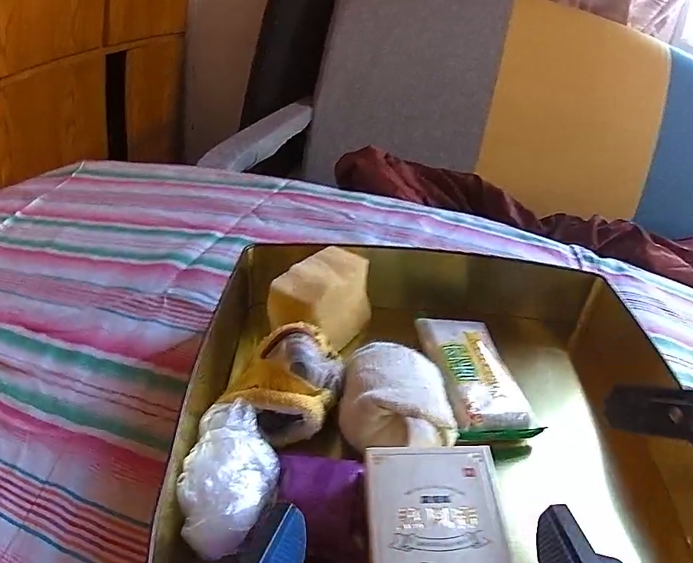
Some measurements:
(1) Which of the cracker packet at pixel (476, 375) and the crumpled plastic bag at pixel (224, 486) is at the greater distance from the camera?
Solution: cracker packet
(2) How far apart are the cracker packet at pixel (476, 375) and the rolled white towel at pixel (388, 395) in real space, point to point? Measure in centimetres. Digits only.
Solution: 7.8
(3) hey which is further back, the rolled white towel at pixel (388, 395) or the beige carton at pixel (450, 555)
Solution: rolled white towel
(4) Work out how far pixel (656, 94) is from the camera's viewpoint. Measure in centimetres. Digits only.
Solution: 83.5
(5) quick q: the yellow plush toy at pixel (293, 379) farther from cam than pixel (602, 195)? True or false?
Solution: False
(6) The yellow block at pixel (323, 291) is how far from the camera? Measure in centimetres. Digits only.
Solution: 27.9
